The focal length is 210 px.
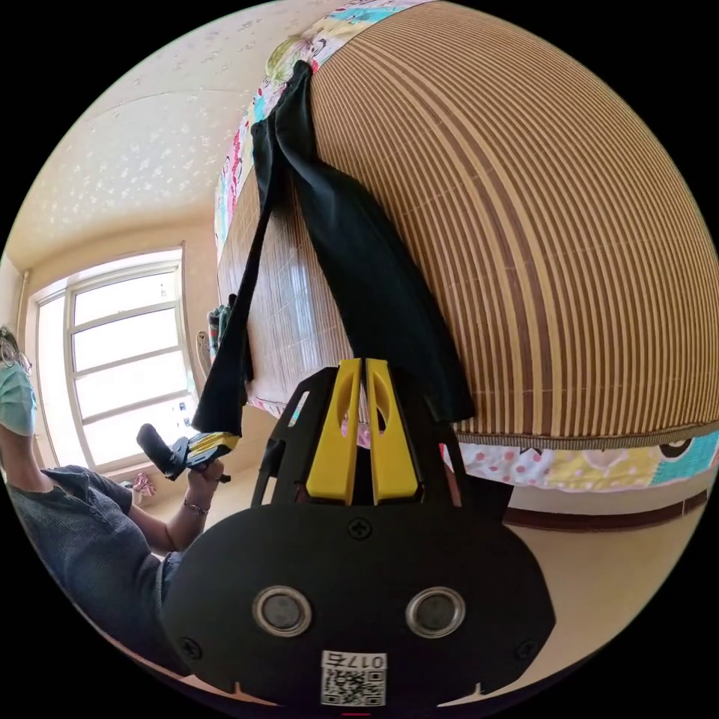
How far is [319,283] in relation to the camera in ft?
0.905

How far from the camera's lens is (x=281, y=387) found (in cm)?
47.9

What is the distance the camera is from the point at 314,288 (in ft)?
0.941

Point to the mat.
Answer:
(562, 225)

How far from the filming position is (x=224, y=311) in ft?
1.996

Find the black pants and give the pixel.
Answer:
(359, 262)

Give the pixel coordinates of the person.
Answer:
(82,539)

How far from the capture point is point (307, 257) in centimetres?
28.6

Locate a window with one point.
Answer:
(120,359)
